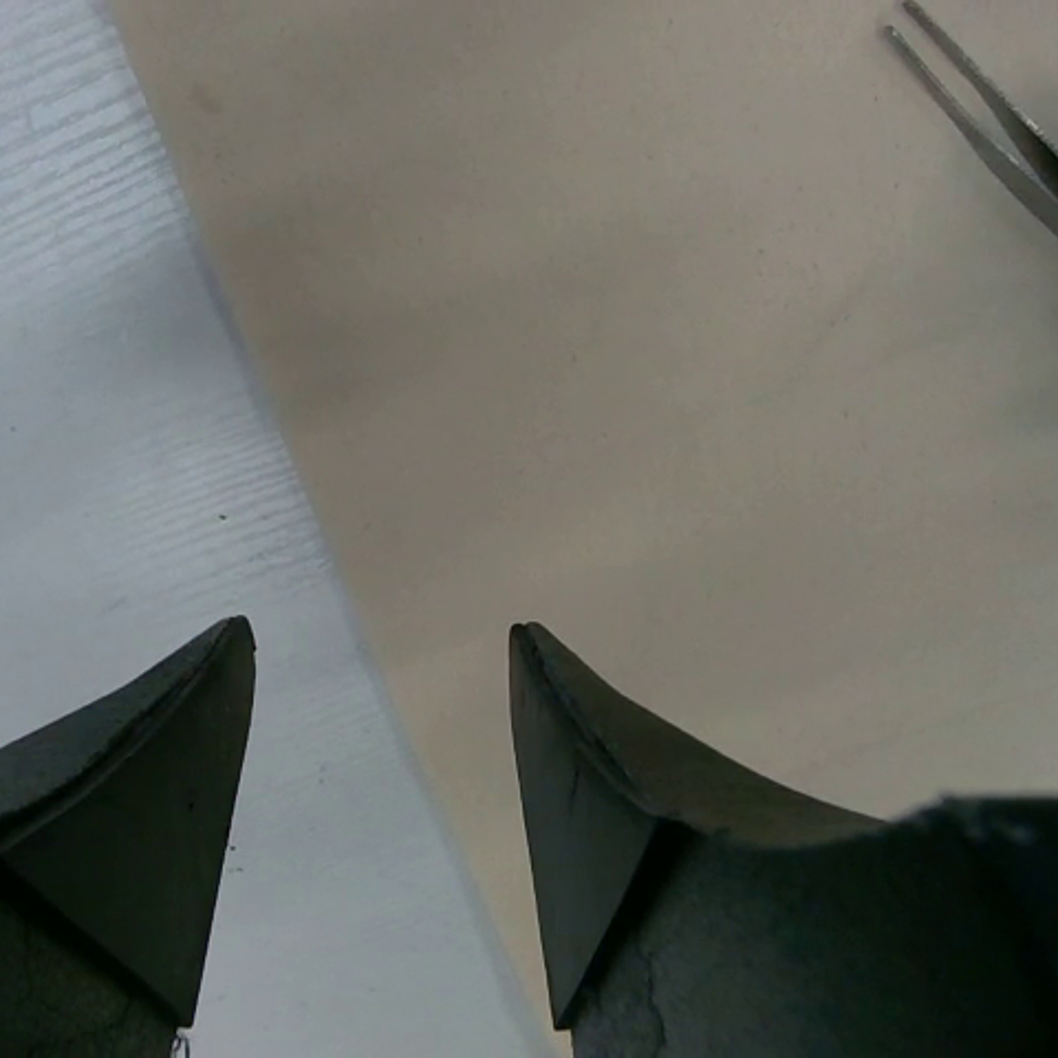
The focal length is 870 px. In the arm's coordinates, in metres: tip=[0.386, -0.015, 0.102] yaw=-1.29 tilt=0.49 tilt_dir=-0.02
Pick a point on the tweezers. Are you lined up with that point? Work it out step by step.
Tweezers: pixel (1037, 175)
Spot straight below the gripper: (346, 470)
Gap right in the image: about 0.180 m
Gap up in the image: about 0.073 m
Image right, in the arm's axes = (cos(yaw), sin(yaw)) = (cos(-1.29), sin(-1.29)) = (0.277, -0.961)
Image up, in the arm's axes = (-sin(yaw), cos(yaw)) = (0.961, 0.277)
Move = gap right * image right + gap up * image up = 0.180 * (0.277, -0.961) + 0.073 * (0.961, 0.277) = (0.120, -0.153) m
Target = tip + move = (0.386, -0.015) + (0.120, -0.153) = (0.506, -0.168) m
Distance to move = sqrt(0.120^2 + (-0.153)^2) = 0.194 m
Lined up (within 0.02 m)? 0.194 >= 0.02, so no
